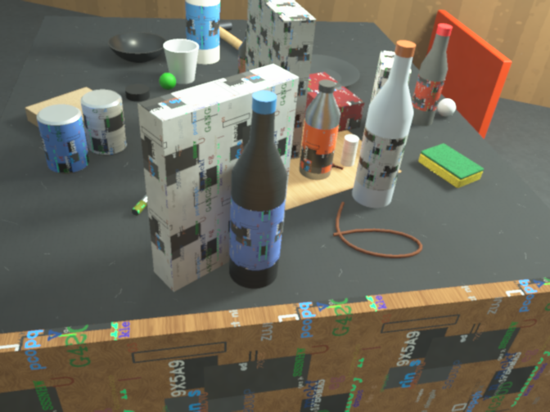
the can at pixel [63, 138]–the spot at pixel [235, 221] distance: 40.8 cm
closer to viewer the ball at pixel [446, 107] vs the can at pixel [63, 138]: the can
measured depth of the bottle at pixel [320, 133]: 97.5 cm
